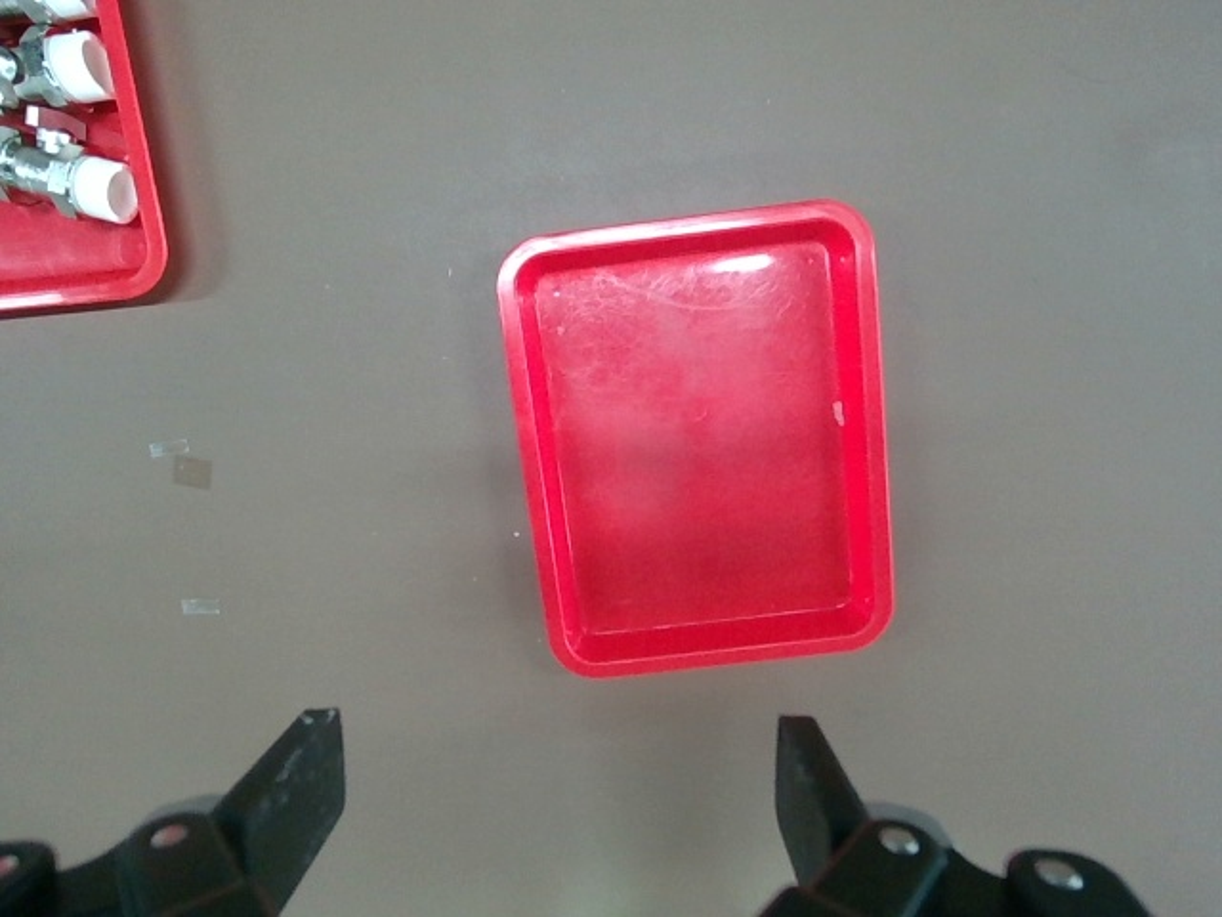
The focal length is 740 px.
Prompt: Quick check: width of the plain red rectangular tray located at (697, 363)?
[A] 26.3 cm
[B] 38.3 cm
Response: A

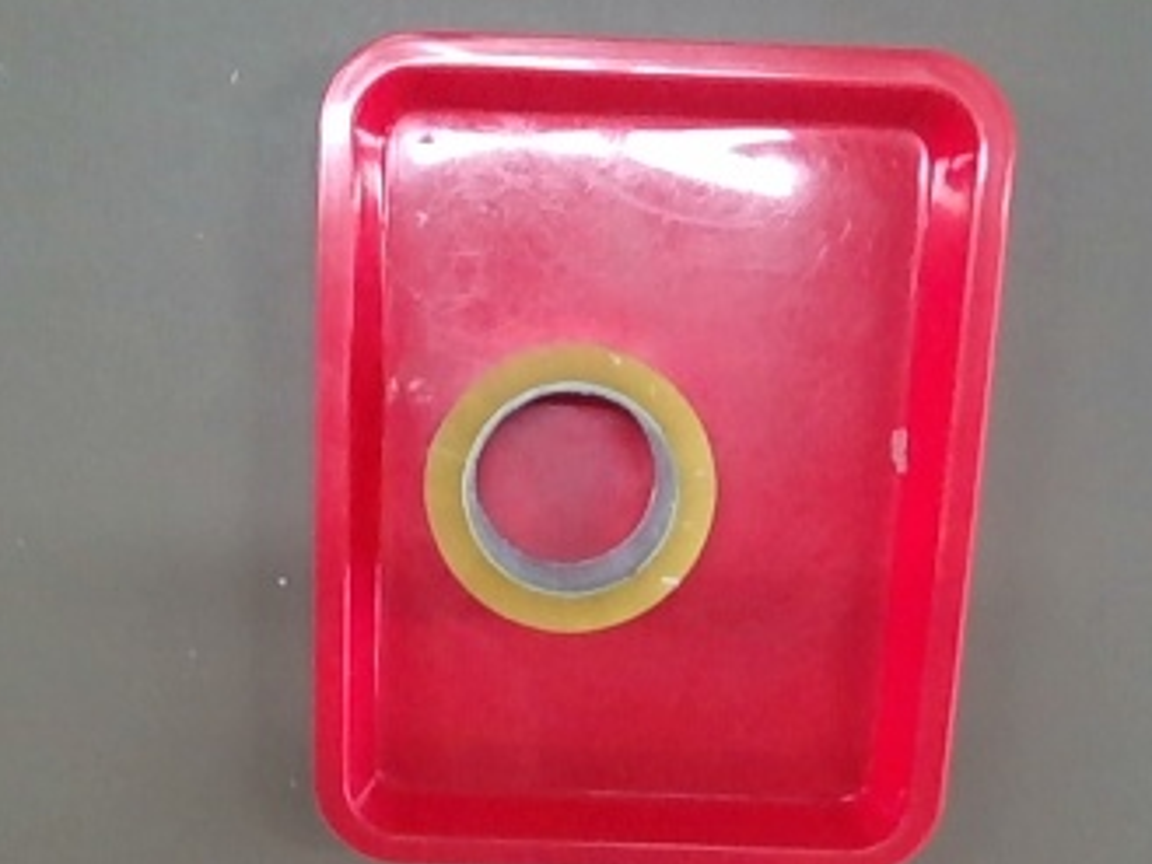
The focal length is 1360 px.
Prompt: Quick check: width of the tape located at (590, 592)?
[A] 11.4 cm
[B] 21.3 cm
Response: A

